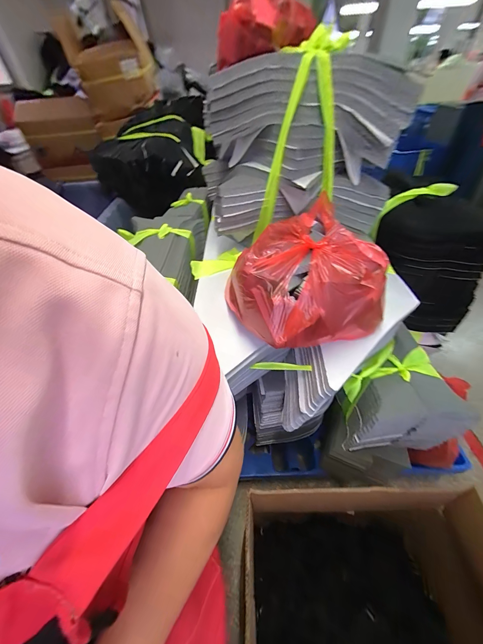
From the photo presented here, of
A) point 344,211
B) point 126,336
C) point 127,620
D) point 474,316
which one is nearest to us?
point 126,336

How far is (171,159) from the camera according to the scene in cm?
102.1

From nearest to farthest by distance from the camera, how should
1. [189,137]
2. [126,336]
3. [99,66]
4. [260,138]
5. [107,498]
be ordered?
[126,336] < [107,498] < [260,138] < [189,137] < [99,66]

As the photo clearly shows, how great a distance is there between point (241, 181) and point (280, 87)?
0.18m

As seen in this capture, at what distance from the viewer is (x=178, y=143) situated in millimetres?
1043

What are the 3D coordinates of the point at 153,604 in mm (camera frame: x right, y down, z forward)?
(-77, 247, 221)

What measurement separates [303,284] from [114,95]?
1605mm

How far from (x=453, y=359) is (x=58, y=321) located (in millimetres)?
1796

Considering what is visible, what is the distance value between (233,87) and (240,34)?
0.273 ft

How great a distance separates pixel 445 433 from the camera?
25.57 inches

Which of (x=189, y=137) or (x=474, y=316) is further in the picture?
(x=474, y=316)

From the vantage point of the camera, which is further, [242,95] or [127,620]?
[242,95]

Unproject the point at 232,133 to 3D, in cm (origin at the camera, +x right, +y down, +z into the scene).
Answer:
(-2.2, -44.4, 59.8)

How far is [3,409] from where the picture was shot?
0.311 feet

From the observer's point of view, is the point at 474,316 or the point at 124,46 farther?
the point at 474,316

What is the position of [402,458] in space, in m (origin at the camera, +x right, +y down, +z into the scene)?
(0.444, 0.376, 0.696)

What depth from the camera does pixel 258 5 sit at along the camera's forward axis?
47.6cm

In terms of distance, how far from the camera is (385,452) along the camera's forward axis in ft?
2.32

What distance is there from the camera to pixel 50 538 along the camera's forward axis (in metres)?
0.13

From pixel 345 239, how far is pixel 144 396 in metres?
0.42

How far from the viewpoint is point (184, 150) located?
103.0 centimetres

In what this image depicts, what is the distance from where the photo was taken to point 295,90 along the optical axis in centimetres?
48.5

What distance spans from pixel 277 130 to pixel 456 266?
61.1 centimetres
